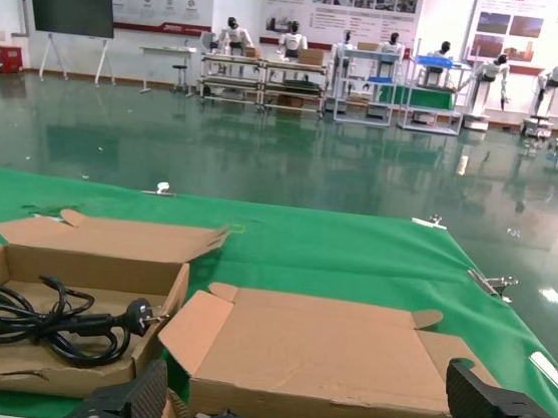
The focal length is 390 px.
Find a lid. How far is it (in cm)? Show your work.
Pixel: (108, 237)
Opposite edges: (3, 223), (216, 248)
Apparent size = √((216 − 3)² + (248 − 223)²) = 214 px
Physical size ≈ 30.7 cm
Depth = focal length × physical size / apparent size = 390 × 30.7 / 214 = 55.9 cm
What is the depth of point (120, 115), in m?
5.292
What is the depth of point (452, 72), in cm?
617.5
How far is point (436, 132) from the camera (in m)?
6.384
